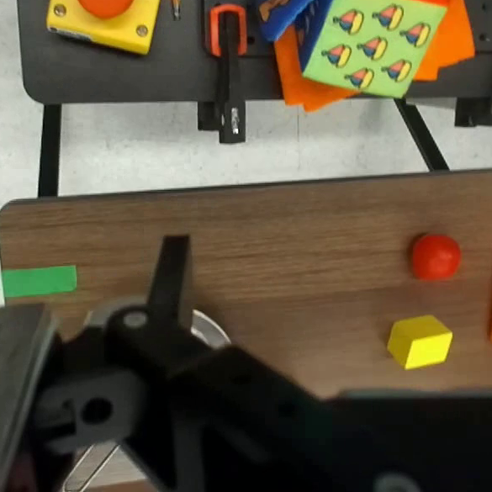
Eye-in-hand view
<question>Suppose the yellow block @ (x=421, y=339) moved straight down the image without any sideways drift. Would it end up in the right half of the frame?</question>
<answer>yes</answer>
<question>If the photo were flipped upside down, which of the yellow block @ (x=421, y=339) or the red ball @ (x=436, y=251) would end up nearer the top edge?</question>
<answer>the yellow block</answer>
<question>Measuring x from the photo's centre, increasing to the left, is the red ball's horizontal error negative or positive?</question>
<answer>negative</answer>
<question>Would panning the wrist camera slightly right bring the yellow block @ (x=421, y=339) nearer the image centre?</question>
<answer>yes</answer>
